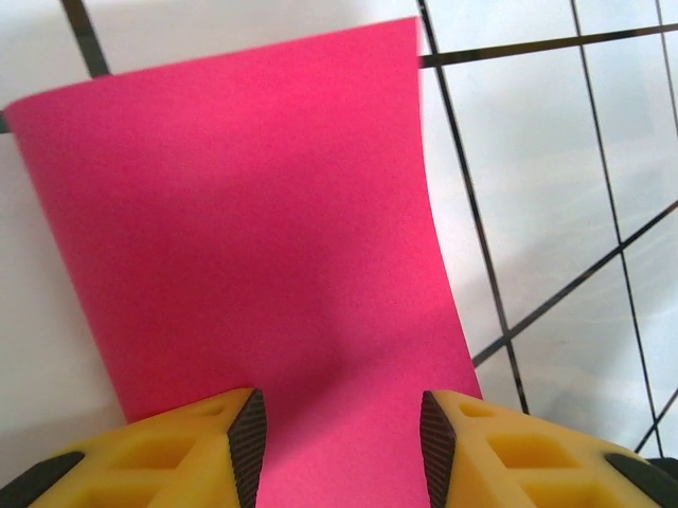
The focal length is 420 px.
Straight-line distance, the paper at (254, 201) to pixel (533, 277): 121 mm.
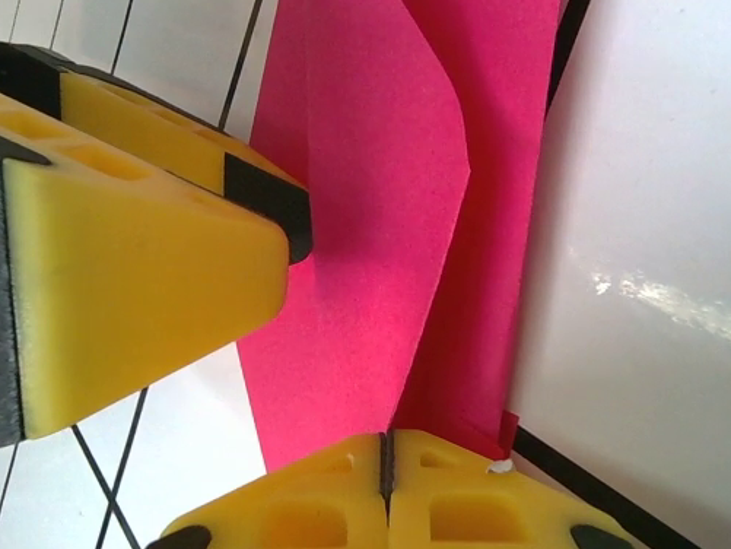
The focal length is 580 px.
Straight-line distance, pixel (626, 291) to the paper at (377, 190): 49 mm.
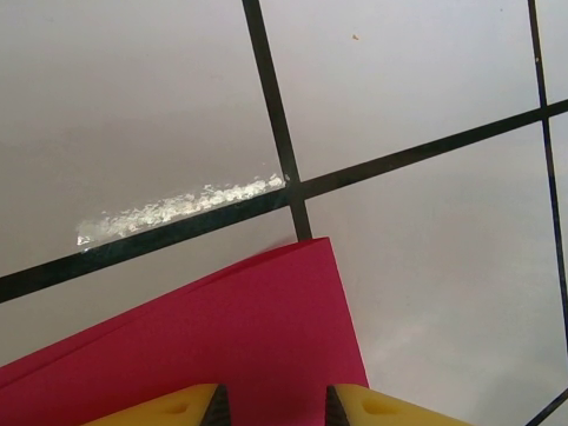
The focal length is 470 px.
Straight-line distance, the paper at (246, 328) to pixel (303, 371): 18 mm.
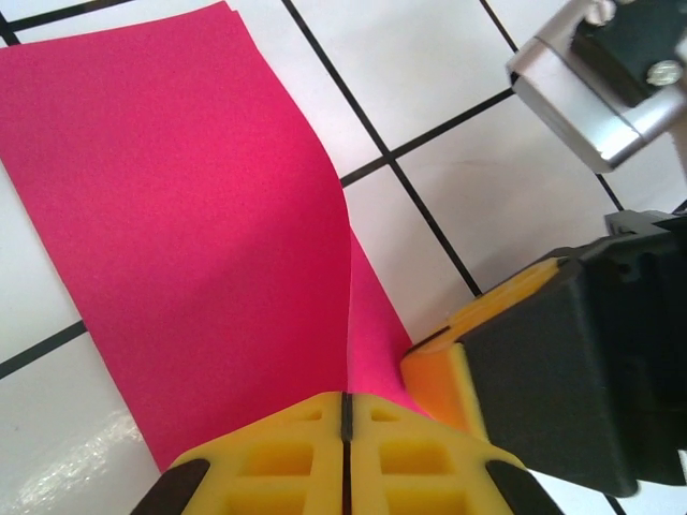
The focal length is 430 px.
Straight-line distance, pixel (55, 339) to pixel (408, 17): 193 mm.
